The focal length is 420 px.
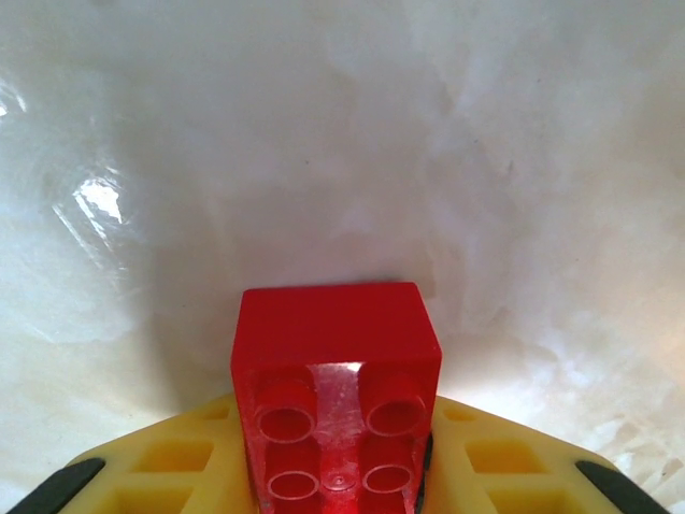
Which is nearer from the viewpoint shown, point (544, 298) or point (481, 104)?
point (481, 104)

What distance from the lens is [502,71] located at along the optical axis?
63 mm

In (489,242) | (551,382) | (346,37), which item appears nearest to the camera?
(346,37)

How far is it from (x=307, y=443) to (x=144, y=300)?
0.04 m

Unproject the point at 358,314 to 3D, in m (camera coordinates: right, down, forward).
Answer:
(0.003, 0.010, 0.071)

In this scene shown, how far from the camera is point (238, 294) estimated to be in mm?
76

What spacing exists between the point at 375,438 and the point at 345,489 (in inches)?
0.55

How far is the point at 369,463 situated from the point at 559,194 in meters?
0.06

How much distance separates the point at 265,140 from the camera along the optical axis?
0.06 meters

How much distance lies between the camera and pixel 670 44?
0.07 m

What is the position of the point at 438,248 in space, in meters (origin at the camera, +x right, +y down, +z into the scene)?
(0.018, -0.001, 0.078)

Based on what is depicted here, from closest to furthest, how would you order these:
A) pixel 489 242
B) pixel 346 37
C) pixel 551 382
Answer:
pixel 346 37, pixel 489 242, pixel 551 382

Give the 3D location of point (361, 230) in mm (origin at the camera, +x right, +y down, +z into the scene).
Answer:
(3, -5, 74)

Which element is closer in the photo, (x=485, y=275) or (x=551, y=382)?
(x=485, y=275)

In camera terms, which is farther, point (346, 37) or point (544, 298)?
point (544, 298)

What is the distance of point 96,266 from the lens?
6.9 centimetres

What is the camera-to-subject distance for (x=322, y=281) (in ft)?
0.26

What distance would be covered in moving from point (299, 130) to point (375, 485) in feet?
0.20

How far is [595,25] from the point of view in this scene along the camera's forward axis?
0.204 ft

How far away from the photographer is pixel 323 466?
0.07m

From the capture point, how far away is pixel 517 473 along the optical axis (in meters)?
0.06

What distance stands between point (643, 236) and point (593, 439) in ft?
0.23
